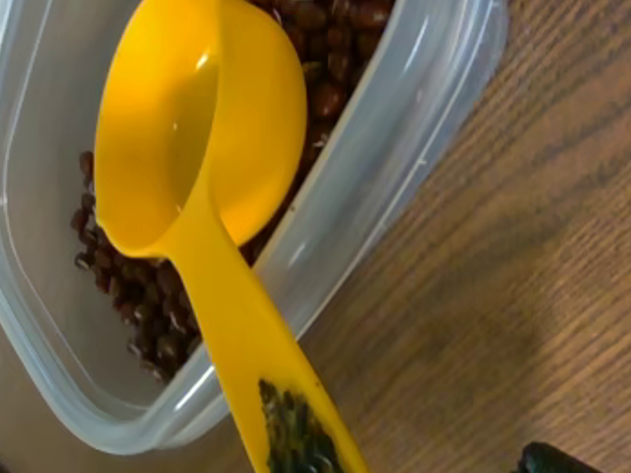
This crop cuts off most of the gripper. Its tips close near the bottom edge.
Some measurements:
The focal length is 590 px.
Q: teleop check: sideways distance from claw to the yellow scoop in centimetres? Answer in a sentence.
A: It comes to 1.2 cm to the left.
Q: How far should the fingers shift up or down, in the wrist frame, to be in line with the yellow scoop in centimetres? Answer in a sentence.
A: The yellow scoop is 3.9 cm up.
Q: camera to the yellow scoop distance pls
I need it in centimetres. Answer in a sentence.
A: The camera is 15.4 cm from the yellow scoop.
